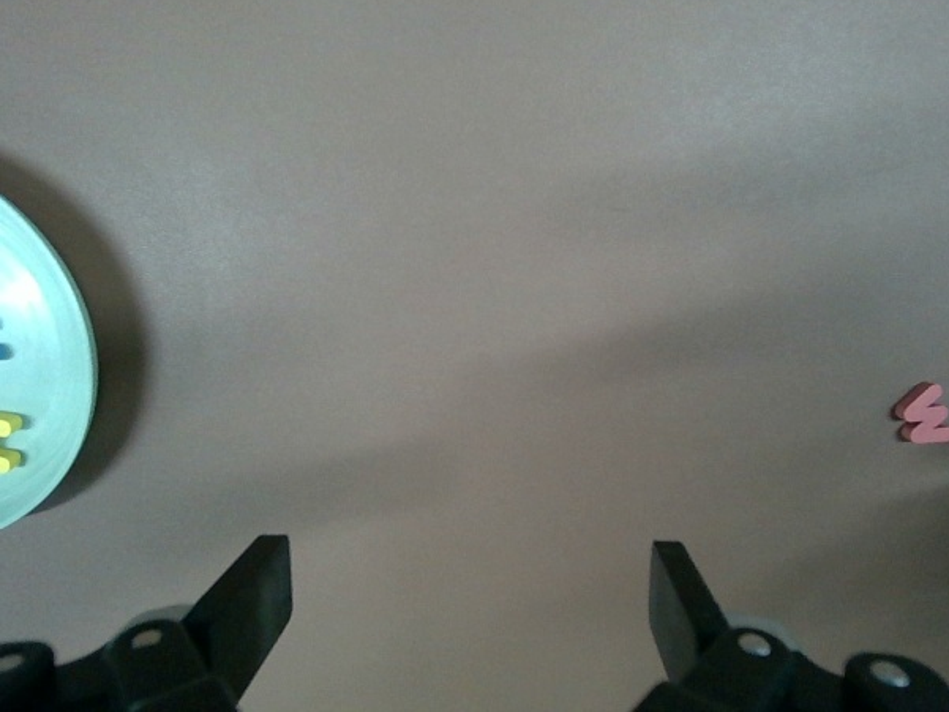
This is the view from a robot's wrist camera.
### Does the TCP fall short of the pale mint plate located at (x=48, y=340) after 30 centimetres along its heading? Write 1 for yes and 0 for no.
0

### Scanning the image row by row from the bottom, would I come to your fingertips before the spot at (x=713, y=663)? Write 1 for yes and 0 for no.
0

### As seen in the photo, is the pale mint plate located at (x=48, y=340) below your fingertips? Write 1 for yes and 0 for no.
0

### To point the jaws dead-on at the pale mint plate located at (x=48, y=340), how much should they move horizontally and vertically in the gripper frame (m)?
0.220 metres left, 0.050 metres up

